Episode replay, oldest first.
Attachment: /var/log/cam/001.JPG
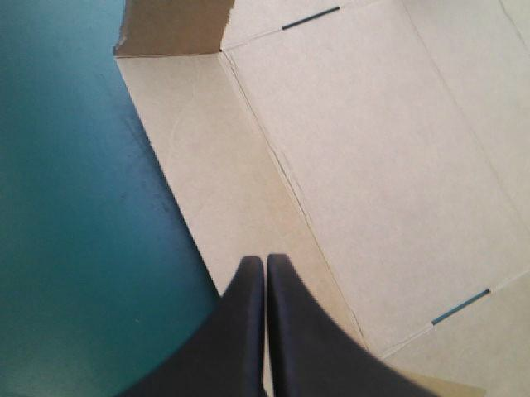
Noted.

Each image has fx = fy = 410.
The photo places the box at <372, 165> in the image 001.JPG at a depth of 14.0 inches.
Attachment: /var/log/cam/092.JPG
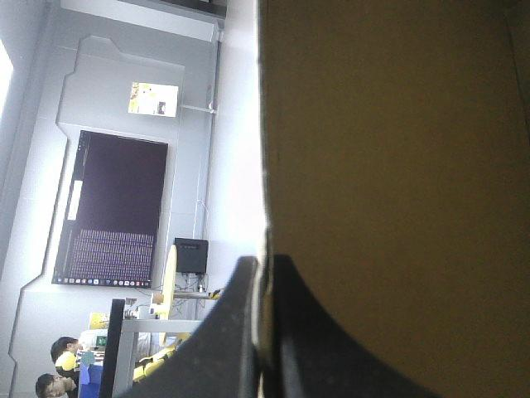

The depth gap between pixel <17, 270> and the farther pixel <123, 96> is 28.4 inches.
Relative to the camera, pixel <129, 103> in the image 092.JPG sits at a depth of 190.1 inches.
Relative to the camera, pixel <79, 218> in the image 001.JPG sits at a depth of 12.5 inches.
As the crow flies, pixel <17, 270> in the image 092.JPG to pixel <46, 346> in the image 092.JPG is 31.3 inches.
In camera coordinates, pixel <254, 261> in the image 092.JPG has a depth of 4.4 inches.
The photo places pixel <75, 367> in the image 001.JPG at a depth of 11.6 inches.
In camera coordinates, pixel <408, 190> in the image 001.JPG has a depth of 14.0 inches.
